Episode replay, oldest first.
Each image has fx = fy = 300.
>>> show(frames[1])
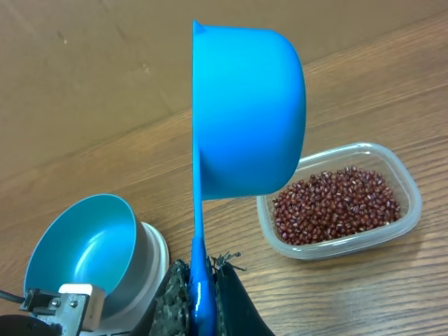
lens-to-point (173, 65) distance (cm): 56.8
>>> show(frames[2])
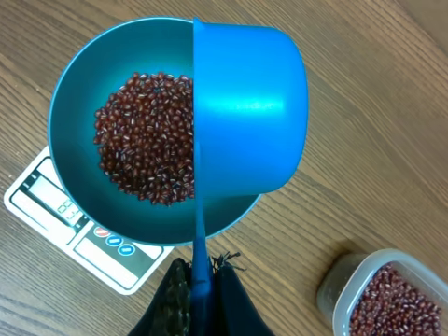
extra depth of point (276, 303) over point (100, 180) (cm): 10.1
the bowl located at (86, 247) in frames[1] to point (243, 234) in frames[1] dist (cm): 23.4
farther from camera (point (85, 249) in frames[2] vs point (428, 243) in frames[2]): point (428, 243) in frames[2]
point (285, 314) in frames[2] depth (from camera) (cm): 34.9
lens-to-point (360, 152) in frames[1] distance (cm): 35.9
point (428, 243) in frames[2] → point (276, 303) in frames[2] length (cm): 22.1
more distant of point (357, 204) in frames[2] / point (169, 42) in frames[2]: point (357, 204) in frames[2]
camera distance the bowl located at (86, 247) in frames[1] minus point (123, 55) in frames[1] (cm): -10.2
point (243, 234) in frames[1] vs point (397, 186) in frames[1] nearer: point (397, 186) in frames[1]
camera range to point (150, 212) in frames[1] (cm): 50.4
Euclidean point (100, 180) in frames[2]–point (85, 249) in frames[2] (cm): 8.1
